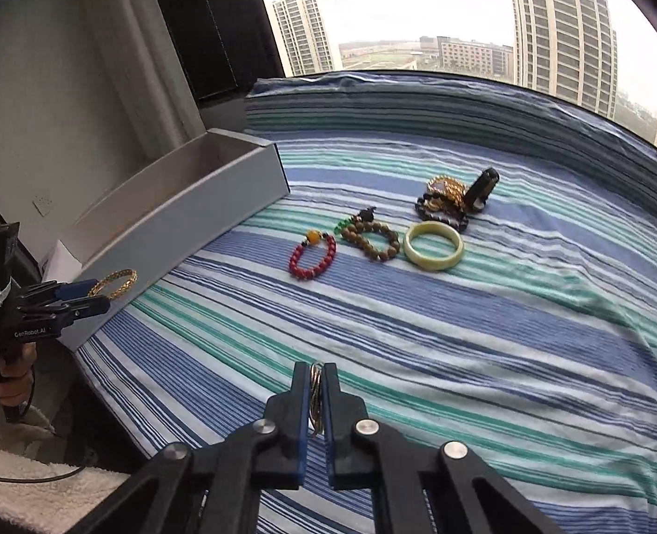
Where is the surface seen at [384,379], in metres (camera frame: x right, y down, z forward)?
(0.051, 0.099, 0.237)

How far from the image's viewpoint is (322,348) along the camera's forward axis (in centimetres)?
27.2

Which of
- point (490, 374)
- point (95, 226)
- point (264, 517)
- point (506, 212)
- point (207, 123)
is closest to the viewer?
point (264, 517)

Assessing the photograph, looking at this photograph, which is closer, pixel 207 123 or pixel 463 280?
pixel 463 280

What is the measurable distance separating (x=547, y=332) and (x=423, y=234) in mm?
199

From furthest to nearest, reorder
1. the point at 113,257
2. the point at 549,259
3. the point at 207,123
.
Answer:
the point at 207,123
the point at 113,257
the point at 549,259

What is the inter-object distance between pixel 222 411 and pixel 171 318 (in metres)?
0.160

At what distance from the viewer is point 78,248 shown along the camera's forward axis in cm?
48.6

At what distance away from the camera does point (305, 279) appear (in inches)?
13.32

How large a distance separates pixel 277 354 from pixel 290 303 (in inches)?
2.50

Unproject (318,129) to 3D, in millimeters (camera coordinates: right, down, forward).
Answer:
(-24, -366, 697)

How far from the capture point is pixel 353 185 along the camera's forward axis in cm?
46.6

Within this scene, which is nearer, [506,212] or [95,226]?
[506,212]

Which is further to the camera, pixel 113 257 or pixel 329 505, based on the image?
pixel 113 257

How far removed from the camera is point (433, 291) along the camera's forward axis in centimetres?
29.5

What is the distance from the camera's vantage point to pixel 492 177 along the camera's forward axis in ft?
1.056

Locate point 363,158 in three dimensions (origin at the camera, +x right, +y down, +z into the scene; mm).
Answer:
(69, -216, 534)

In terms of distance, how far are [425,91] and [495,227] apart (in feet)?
1.242

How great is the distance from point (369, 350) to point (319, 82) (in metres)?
0.692

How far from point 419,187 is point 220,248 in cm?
32.6

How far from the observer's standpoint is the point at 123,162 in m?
0.920

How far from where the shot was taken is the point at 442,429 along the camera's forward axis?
19.5 centimetres

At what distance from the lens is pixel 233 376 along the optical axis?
0.263 metres
